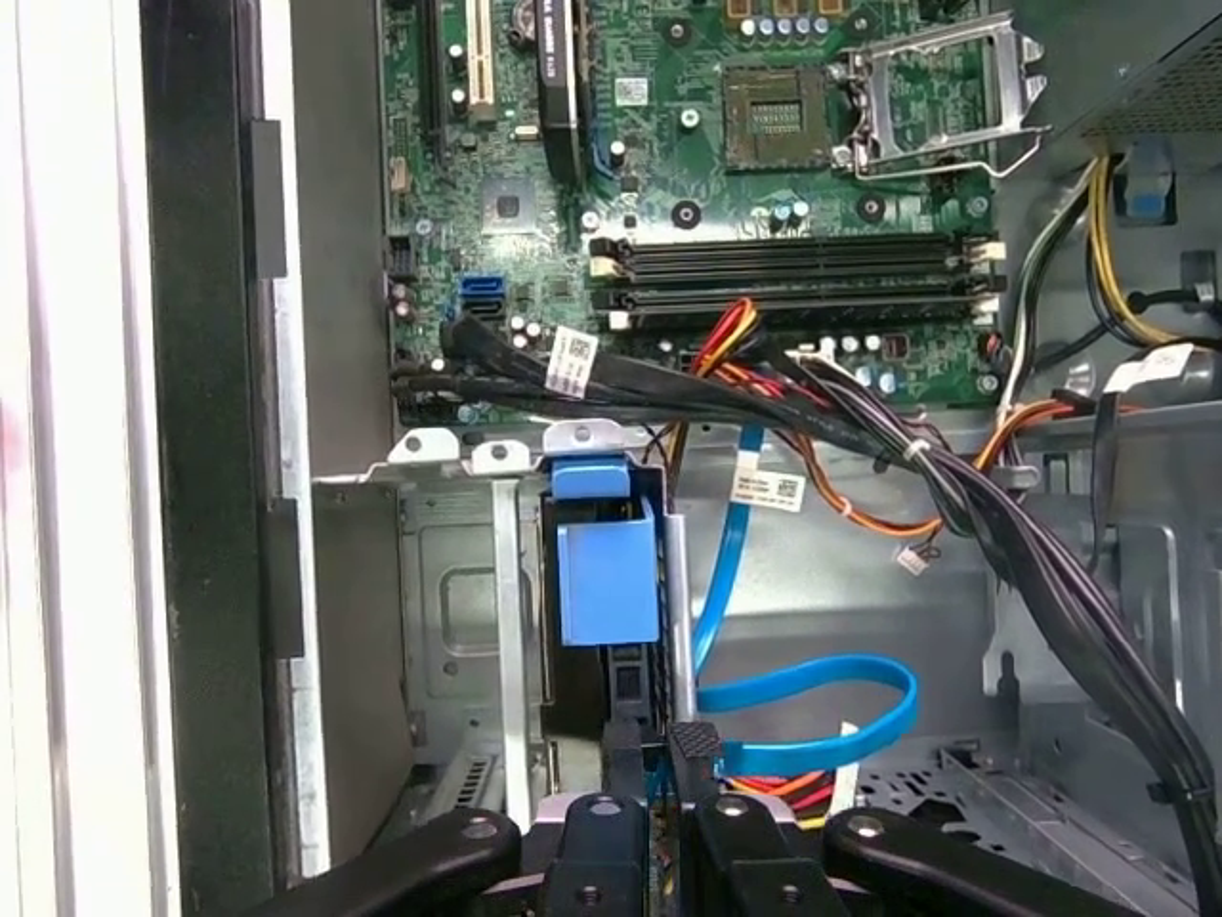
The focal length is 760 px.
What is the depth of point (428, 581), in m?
0.315
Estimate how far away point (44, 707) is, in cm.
31.7
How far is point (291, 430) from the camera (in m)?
0.151
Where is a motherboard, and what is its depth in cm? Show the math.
Position in the image: (613, 170)
Endpoints: (386, 203), (991, 203)
Size in the image = 991 − 386 = 605 px
Physical size ≈ 24.2 cm
Distance from the camera = focal length × physical size ÷ size in the image = 760 × 24.2 ÷ 605 = 30.4 cm
